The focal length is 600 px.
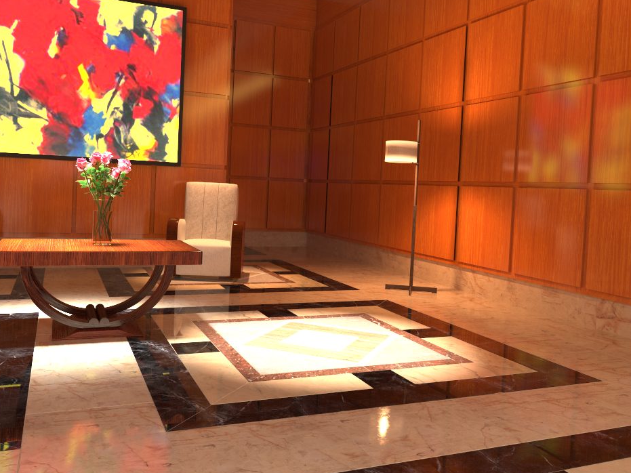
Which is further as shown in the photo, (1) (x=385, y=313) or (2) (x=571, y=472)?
(1) (x=385, y=313)

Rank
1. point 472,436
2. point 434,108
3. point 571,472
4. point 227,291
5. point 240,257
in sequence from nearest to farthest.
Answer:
point 571,472 → point 472,436 → point 227,291 → point 240,257 → point 434,108

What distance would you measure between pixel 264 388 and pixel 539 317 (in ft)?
9.38

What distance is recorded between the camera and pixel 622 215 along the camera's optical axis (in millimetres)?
4265

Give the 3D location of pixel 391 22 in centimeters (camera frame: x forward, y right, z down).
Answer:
(723, 93, -261)

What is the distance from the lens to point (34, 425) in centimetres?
234

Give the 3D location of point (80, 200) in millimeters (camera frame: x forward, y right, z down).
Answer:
(6291, -2461, -382)

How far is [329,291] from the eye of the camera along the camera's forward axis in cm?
563

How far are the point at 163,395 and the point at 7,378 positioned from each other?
0.78 meters

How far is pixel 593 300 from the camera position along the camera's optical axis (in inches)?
180

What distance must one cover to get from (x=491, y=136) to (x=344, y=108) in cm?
324

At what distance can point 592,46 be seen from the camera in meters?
4.49

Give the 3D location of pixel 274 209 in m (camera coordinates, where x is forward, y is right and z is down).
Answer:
(9.46, -0.64, -0.43)

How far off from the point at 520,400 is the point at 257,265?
4.68 m

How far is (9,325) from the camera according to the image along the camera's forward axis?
12.6 ft

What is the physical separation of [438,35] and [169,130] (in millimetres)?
3087

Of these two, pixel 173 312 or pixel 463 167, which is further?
pixel 463 167

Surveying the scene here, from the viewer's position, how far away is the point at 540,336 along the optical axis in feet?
13.8

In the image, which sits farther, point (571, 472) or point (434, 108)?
point (434, 108)

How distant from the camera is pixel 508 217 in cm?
534

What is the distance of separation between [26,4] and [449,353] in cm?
523

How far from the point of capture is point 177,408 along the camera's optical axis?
2583 mm

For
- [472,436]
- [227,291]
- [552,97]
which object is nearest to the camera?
[472,436]
